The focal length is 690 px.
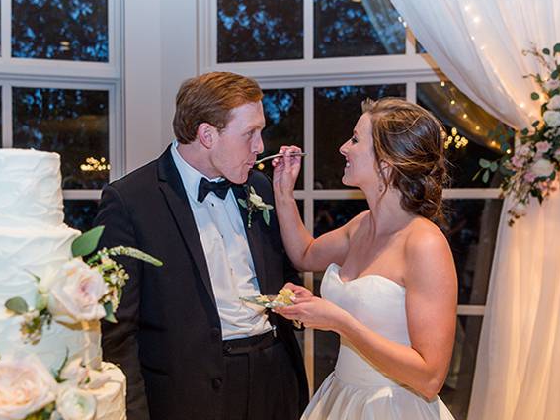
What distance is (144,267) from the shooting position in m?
1.98

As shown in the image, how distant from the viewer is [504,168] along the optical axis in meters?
2.75

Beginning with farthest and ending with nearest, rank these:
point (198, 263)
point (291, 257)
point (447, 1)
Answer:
1. point (447, 1)
2. point (291, 257)
3. point (198, 263)

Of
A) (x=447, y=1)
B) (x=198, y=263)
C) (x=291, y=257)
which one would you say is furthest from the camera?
(x=447, y=1)

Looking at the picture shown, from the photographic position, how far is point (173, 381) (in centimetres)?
198

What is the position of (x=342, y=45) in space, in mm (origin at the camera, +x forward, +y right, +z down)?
(3123, 276, -731)

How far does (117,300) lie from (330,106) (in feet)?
6.95

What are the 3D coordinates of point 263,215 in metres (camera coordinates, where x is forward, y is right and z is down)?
(2.24, -0.05, 0.02)

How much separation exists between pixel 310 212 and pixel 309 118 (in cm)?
43

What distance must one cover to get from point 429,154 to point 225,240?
2.16 ft

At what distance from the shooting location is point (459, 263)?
3086 millimetres

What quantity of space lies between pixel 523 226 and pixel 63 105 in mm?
2067

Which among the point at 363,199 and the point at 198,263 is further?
the point at 363,199

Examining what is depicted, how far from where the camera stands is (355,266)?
6.77ft

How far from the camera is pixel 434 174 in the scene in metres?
1.97

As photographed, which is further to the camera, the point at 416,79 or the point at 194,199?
the point at 416,79

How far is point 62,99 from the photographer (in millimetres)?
3163

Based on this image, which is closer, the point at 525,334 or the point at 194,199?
the point at 194,199

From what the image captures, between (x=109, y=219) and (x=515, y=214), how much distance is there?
63.0 inches

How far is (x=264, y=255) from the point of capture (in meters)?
2.21

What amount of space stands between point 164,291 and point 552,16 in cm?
184

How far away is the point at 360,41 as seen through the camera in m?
3.11

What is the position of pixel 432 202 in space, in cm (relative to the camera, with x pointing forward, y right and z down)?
(200, 43, -2)
